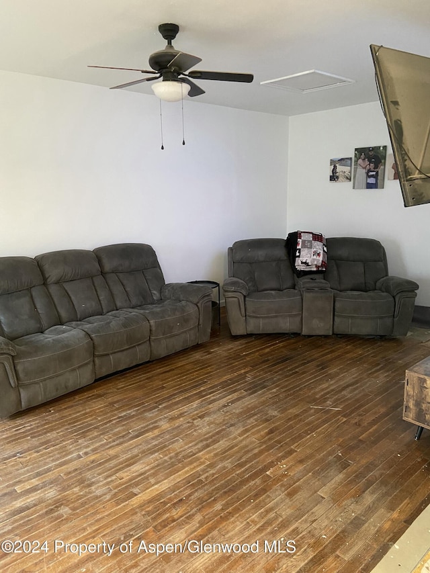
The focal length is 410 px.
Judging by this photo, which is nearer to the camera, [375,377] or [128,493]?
[128,493]

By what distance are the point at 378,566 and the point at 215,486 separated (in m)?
0.84

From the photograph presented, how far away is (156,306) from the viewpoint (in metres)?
4.05

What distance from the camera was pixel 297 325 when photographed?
4.42 metres

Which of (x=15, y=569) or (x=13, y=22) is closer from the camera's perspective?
(x=15, y=569)

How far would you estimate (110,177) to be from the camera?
434 cm

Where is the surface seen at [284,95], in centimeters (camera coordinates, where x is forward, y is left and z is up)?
(463, -79, 217)

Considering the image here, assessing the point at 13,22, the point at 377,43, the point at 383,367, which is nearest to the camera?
the point at 13,22

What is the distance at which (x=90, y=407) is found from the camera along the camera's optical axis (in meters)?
3.04

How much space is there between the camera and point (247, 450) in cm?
247

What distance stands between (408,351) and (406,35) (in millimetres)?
2719

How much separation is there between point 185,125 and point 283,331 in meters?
2.67

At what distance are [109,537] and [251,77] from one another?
109 inches

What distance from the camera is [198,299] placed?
4.15 m

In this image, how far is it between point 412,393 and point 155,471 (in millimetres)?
1602

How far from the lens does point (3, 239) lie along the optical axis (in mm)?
3701

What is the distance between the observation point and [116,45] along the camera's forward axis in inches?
119

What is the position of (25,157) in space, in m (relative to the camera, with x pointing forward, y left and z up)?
(3.74, 1.74, 1.19)

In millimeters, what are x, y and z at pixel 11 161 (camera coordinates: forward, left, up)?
(3662, 1830, 1125)

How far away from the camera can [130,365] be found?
3590mm

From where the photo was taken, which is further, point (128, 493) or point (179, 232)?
point (179, 232)

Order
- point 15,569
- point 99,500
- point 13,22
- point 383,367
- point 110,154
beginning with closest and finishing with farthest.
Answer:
point 15,569
point 99,500
point 13,22
point 383,367
point 110,154

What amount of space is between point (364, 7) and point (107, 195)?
2877mm
